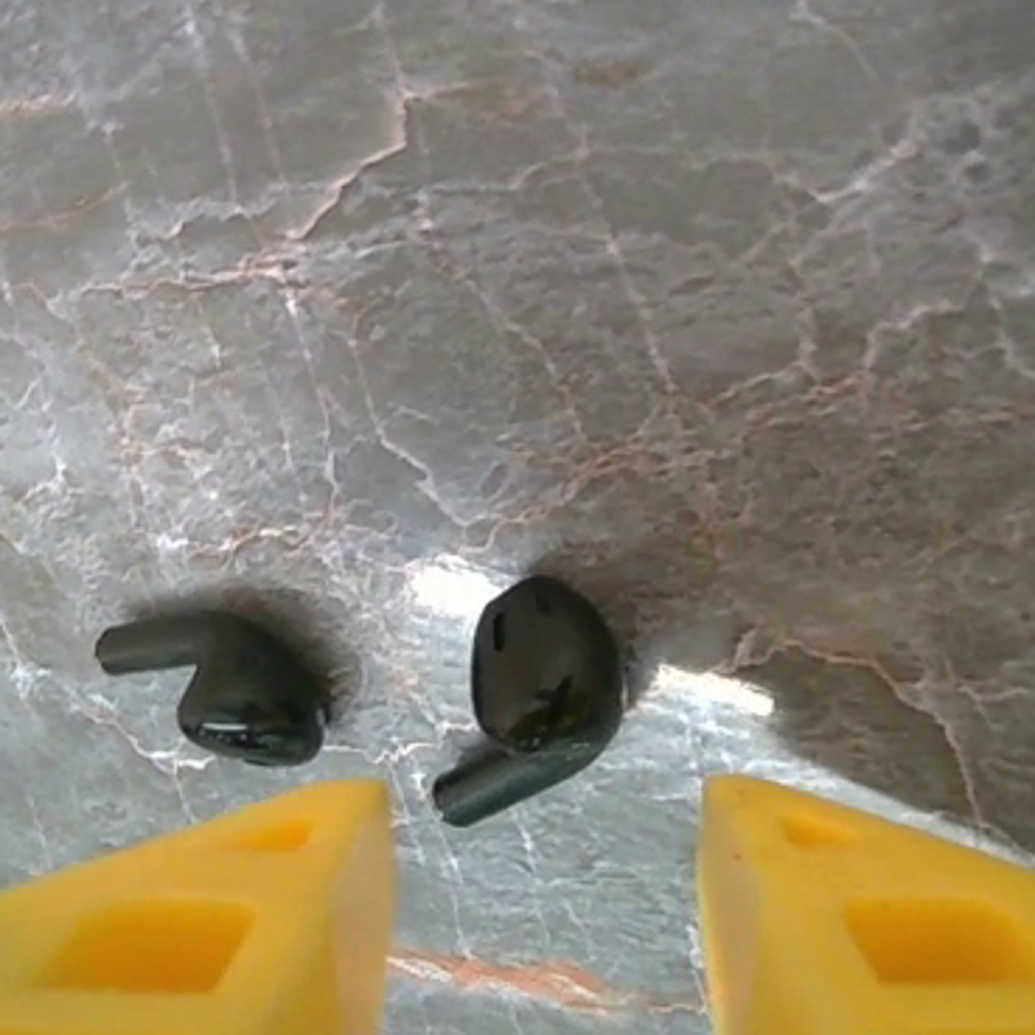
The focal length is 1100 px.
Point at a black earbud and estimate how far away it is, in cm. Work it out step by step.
Position in the image: (253, 702)
Edge pixels: (183, 727), (259, 629)
Apparent span = √((259 - 183)² + (727 - 629)²) = 124 px
Actual span ≈ 1.3 cm
Distance from the camera = focal length · actual span / apparent span = 1100 · 1.3 / 124 = 11.5 cm
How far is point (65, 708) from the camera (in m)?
0.148
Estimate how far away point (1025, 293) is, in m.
0.083
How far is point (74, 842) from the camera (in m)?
0.156
